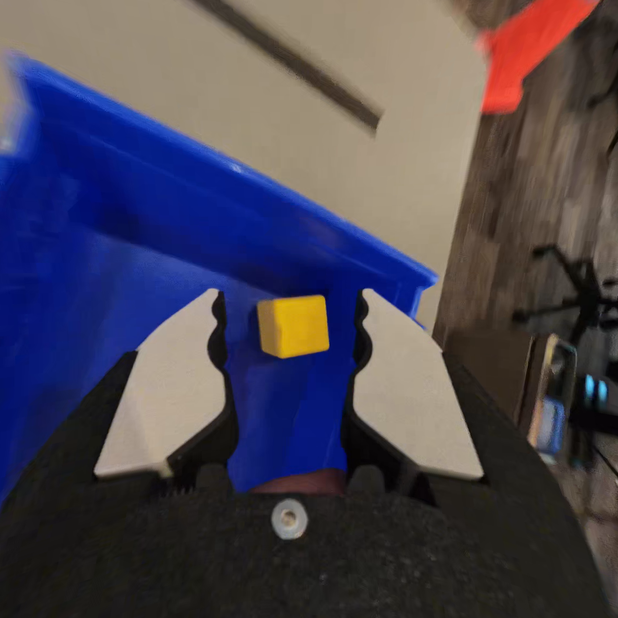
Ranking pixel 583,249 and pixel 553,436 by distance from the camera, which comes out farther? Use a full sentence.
In terms of distance to the camera, between pixel 583,249 and pixel 553,436 the larger belongs to pixel 583,249.
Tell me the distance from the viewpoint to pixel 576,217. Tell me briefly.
The distance between the lens and pixel 576,217 is 6.3 ft.
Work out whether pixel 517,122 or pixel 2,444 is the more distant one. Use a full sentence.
Of pixel 517,122 and pixel 2,444, the more distant from the viewpoint is pixel 517,122.
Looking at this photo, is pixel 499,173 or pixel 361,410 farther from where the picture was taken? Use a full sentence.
In terms of distance to the camera, between pixel 499,173 and pixel 361,410 the larger belongs to pixel 499,173.
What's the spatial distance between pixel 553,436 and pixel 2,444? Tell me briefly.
Pixel 553,436 and pixel 2,444 sit about 4.8 ft from each other.
